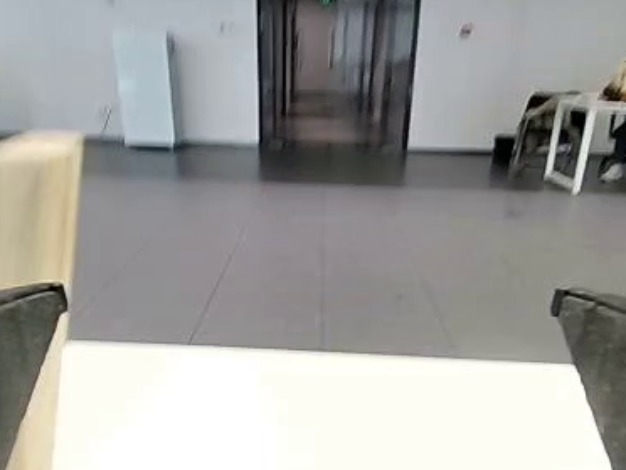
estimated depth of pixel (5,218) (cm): 15.4
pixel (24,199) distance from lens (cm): 15.4
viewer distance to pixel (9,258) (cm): 15.7
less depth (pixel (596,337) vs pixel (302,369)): pixel (596,337)
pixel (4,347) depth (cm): 8.0
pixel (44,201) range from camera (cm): 15.7
